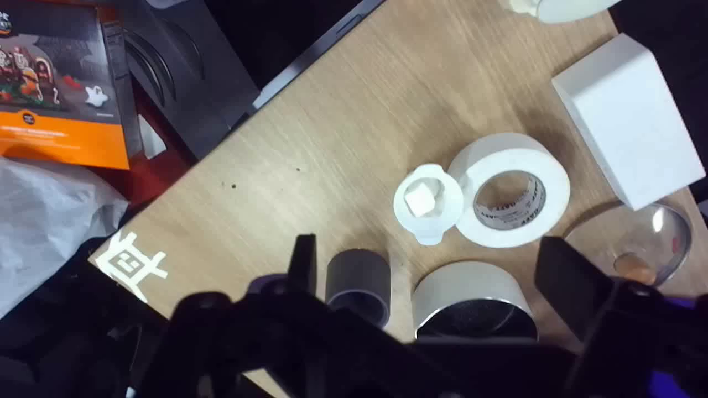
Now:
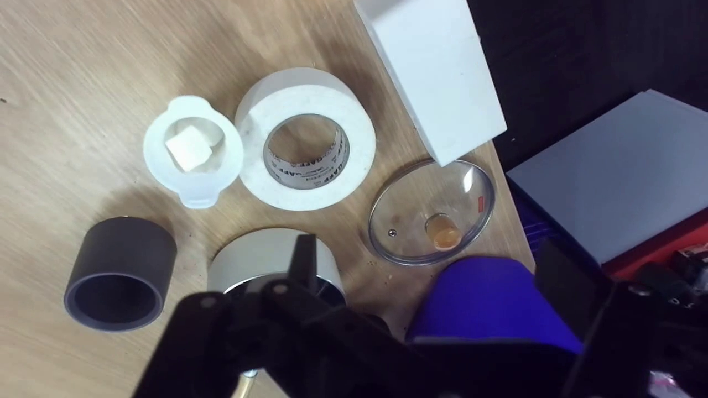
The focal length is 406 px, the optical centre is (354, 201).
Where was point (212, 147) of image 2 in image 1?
[434, 198]
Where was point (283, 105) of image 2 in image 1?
[493, 165]
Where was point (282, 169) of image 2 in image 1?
[483, 213]
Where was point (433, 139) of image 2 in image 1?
[627, 186]
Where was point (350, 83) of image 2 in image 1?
[545, 142]
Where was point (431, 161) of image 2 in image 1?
[620, 204]
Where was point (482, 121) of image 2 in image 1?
[677, 170]
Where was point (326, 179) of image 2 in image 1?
[523, 221]
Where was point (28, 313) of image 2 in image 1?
hidden
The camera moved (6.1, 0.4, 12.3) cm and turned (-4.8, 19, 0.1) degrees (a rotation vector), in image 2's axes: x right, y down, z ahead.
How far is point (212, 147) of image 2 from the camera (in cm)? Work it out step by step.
Same point in image 1: (434, 198)
Lens distortion: small
Without the rotation = (434, 198) rotated by (4.8, -19, -0.1) degrees = (298, 164)
Parallax in x = 298 - 212 = 86 px
Pixels from centre = 298 - 354 = -56 px
Depth = (focal length * move right - pixels from centre * move ahead) / parallax = (406 * 6.1 - (-56) * 12.3) / 86 = (2476.6 - (-688.8)) / 86 = 3165.4 / 86 = 36.8 cm
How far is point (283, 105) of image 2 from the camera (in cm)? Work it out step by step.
Same point in image 1: (493, 165)
Lens distortion: small
Without the rotation = (493, 165) rotated by (4.8, -19, -0.1) degrees = (354, 133)
Parallax in x = 354 - 283 = 71 px
Pixels from centre = 354 - 354 = 0 px
Depth = (focal length * move right - pixels from centre * move ahead) / parallax = (406 * 6.1 - 0 * 12.3) / 71 = (2476.6 - 0) / 71 = 2476.6 / 71 = 34.9 cm
